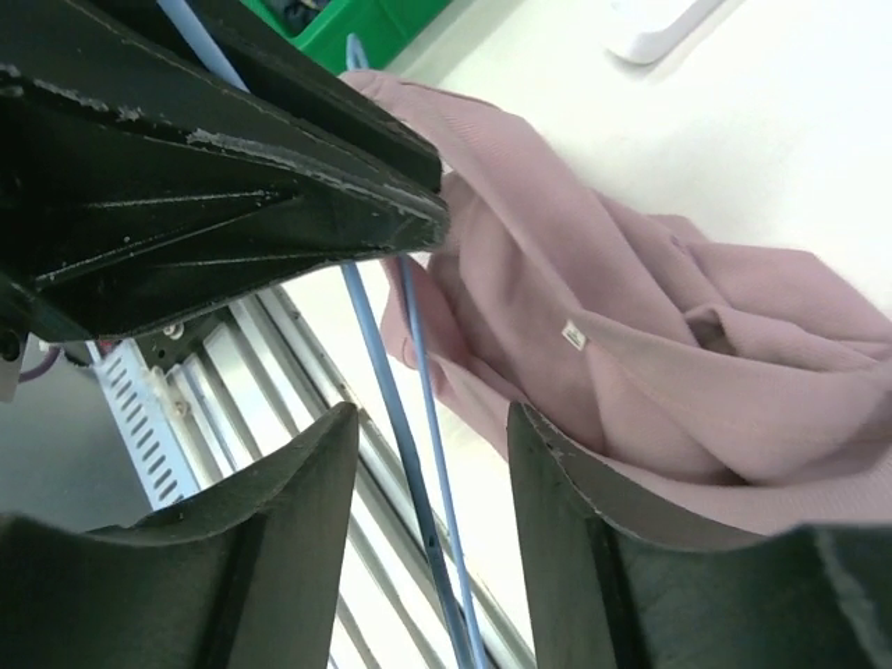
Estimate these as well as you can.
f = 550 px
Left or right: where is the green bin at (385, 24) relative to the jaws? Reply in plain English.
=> In the photo, the green bin is found to the left of the gripper.
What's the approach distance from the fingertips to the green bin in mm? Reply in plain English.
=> The forward offset of the green bin from the gripper's fingertips along the tool axis is 266 mm.
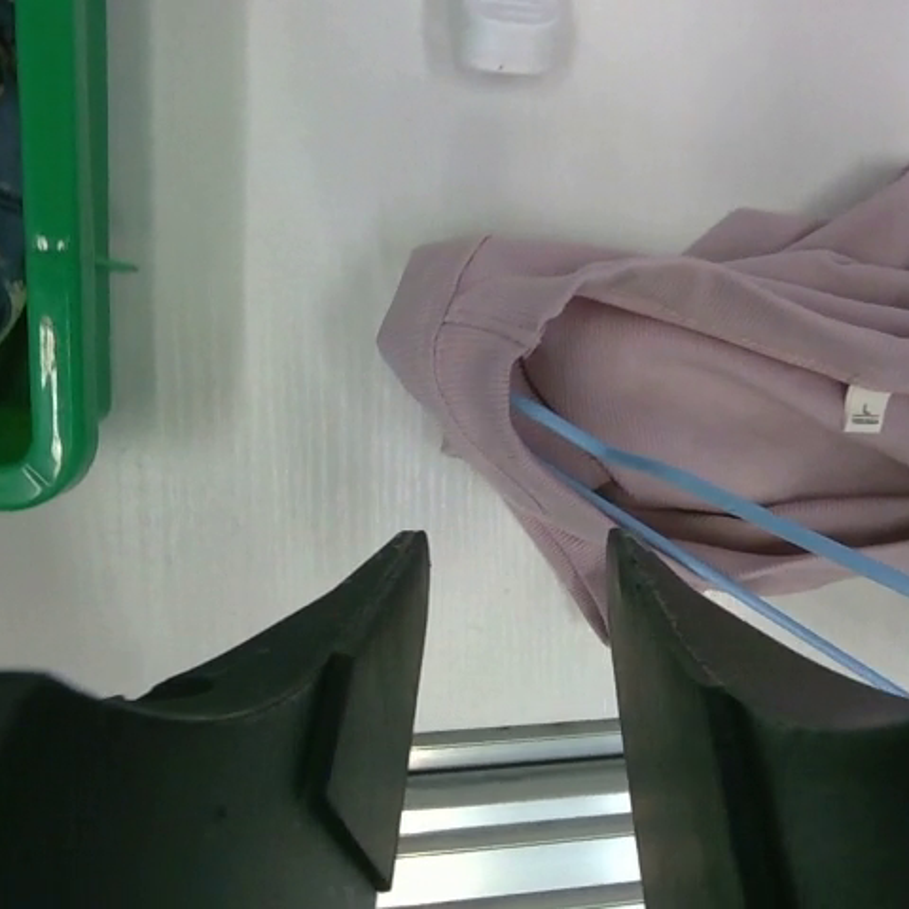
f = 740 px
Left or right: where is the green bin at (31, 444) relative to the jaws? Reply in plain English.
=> In the photo, the green bin is found to the left of the gripper.
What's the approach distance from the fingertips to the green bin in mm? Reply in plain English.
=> The forward offset of the green bin from the gripper's fingertips along the tool axis is 34 mm.
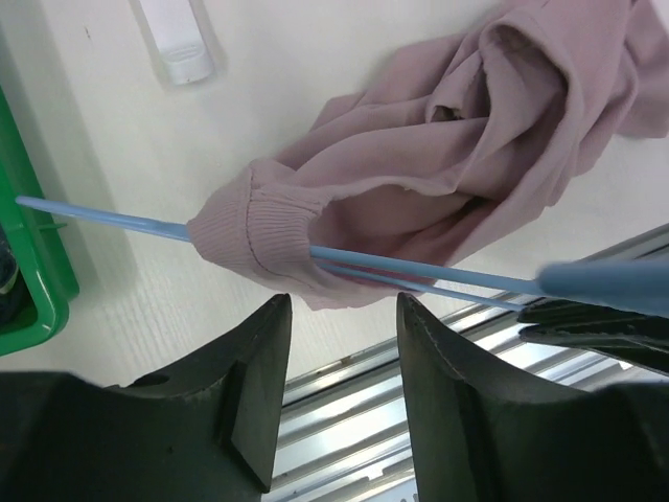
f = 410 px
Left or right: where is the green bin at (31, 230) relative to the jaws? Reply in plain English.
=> In the photo, the green bin is found to the left of the gripper.
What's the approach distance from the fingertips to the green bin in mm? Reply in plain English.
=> The forward offset of the green bin from the gripper's fingertips along the tool axis is 66 mm.
